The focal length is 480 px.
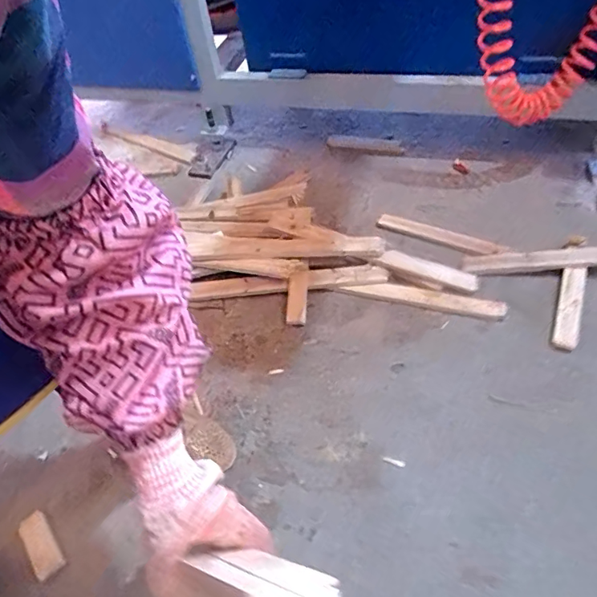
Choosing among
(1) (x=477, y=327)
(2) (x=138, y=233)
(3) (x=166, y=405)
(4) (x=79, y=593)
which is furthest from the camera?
(1) (x=477, y=327)

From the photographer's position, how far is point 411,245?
1.173 meters

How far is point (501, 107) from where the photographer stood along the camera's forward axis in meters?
1.111

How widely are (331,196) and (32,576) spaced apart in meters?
1.009

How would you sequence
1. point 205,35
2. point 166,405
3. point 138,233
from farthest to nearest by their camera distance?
1. point 205,35
2. point 166,405
3. point 138,233

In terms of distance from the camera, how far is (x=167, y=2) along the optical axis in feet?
3.785

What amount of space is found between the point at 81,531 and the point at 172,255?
623 millimetres

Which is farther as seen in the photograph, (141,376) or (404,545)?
(404,545)

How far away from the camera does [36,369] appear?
1.544ft

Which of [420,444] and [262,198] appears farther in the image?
[262,198]

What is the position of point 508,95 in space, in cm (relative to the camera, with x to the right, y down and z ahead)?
(46.9, -45.5, 107.8)

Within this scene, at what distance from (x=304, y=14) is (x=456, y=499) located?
3.861 feet

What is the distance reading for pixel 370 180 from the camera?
1338mm

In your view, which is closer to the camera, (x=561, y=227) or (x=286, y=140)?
(x=561, y=227)

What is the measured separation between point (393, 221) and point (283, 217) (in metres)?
0.271

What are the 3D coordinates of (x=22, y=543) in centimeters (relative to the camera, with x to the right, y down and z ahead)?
(-44.0, 39.0, 76.8)

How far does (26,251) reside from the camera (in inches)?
12.72

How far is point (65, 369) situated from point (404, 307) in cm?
77.2

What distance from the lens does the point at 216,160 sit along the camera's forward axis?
55.86 inches

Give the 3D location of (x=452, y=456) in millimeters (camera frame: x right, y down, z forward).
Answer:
(259, 267, 812)

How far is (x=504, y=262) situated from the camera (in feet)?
3.506

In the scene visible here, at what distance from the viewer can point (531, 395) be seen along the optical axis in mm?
876

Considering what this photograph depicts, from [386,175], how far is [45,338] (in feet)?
3.682
